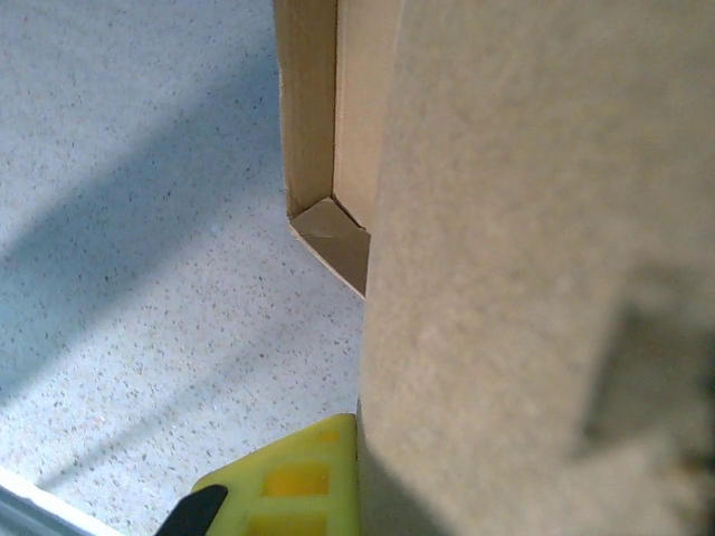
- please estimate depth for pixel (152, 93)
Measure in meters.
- 0.482 m
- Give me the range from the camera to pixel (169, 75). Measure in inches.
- 19.2 in
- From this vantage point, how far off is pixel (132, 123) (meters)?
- 0.474 m
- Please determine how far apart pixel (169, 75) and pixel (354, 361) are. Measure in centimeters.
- 37.7 cm
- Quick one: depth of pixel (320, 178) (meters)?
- 0.401 m
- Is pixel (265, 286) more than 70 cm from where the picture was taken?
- Nope
